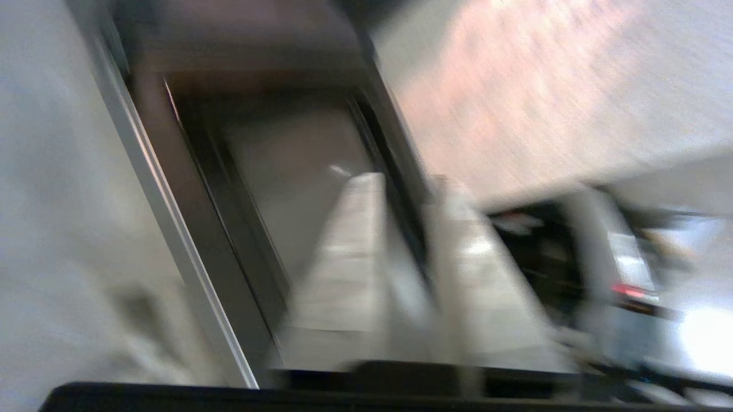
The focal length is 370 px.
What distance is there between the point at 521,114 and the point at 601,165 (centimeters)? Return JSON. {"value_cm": 8.1}
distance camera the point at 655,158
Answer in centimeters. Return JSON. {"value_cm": 29.2}
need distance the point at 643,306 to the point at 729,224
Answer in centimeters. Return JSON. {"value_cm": 27.2}
